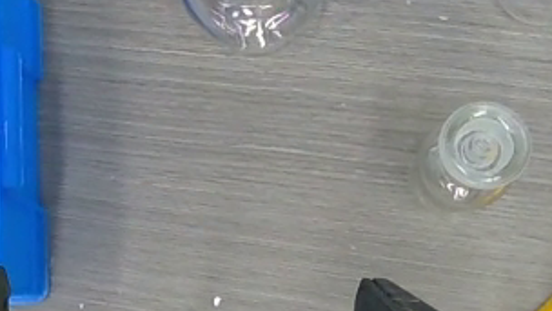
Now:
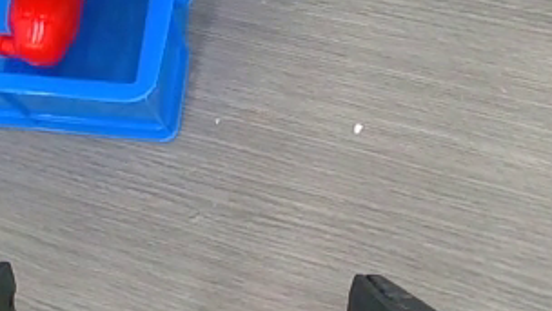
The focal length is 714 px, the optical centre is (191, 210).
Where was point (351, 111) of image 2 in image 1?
[208, 284]
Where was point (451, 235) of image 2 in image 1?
out of view
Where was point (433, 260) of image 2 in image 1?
out of view
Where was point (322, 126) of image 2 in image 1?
[182, 301]
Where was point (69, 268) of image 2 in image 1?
out of view
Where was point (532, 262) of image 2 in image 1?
out of view
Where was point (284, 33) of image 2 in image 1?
[135, 208]
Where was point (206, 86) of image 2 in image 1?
[66, 270]
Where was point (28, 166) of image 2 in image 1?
out of view
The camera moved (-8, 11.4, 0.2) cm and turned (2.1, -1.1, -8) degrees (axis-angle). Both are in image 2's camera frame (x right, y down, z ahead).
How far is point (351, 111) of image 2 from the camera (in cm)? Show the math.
Match in image 1: (208, 284)
Lens distortion: small
Corrected for the turn = (208, 284) rotated by (-2.1, 1.1, 8) degrees = (209, 313)
Shift in y = 313 - 111 = 202 px
Pixels from centre = 313 - 210 = 103 px
Depth = (focal length * move down - pixels from centre * move ahead) / shift = (714 * 11.4 - 103 * 0.2) / 202 = (8139.6 - 20.6) / 202 = 8119 / 202 = 40.2 cm
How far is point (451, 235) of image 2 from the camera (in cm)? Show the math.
Match in image 1: out of view, so can't triangulate
Depth ~ 38.2 cm
